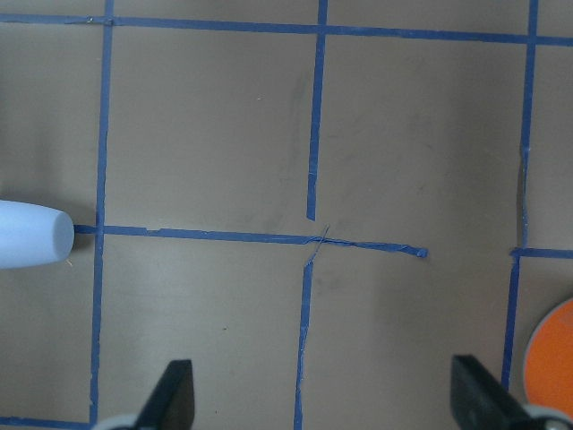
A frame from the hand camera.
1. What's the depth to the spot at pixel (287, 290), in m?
0.481 metres.
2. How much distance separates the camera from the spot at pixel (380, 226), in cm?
47.5 centimetres.
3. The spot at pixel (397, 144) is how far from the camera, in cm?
47.0 centimetres.
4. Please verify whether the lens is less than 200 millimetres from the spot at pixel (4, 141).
No.
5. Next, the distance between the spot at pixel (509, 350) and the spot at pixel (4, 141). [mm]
632 millimetres.
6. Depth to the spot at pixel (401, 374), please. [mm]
483 millimetres.
